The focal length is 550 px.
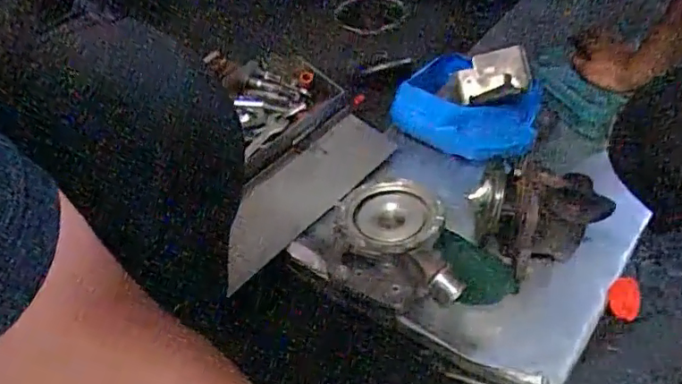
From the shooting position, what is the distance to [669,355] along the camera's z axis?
2.036 ft

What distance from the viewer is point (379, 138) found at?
0.88 metres

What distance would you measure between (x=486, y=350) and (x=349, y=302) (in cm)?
16.2

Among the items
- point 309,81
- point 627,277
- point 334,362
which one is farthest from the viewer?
point 309,81

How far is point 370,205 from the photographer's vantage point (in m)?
0.71

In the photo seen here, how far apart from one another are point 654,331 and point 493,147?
32.4 centimetres

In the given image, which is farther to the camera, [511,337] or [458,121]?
[458,121]

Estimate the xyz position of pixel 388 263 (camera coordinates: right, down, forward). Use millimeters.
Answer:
(56, 84, 638)

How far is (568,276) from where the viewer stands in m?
0.68

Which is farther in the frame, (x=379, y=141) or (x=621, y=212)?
(x=379, y=141)

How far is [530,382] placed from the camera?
0.58 m

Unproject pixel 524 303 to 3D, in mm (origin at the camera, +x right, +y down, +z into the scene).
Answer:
(221, 135, 657)

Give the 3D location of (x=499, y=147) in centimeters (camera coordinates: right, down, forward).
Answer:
(23.7, -6.7, 81.4)

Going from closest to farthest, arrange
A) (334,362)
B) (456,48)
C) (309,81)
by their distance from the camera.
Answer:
(334,362) → (456,48) → (309,81)

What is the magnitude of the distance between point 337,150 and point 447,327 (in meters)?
0.35

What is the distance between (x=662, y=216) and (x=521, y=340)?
0.25 m

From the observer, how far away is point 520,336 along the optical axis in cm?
62.3

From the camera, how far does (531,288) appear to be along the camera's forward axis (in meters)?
0.68

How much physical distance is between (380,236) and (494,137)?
0.26 m

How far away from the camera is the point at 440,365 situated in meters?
0.60

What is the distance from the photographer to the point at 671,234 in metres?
0.67

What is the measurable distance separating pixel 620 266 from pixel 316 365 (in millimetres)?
397

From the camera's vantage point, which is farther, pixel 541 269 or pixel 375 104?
pixel 375 104
